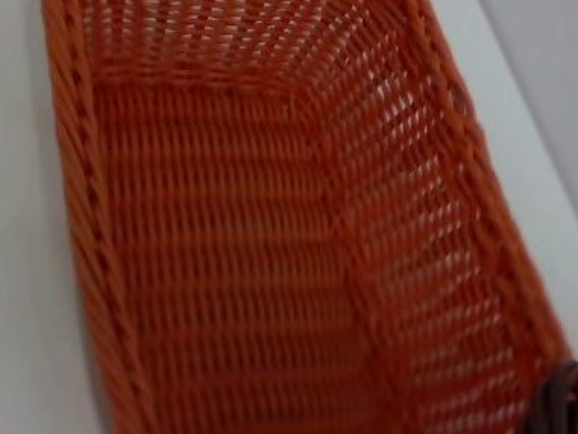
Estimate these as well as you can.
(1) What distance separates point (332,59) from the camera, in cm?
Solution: That's 50.8 centimetres.
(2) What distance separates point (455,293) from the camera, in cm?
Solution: That's 44.9 centimetres.
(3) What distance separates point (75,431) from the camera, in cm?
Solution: That's 36.2 centimetres.
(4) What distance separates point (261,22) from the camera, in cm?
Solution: That's 48.3 centimetres.
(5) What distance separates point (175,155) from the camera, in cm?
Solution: That's 45.7 centimetres.
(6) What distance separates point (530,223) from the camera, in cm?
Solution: That's 58.6 centimetres.
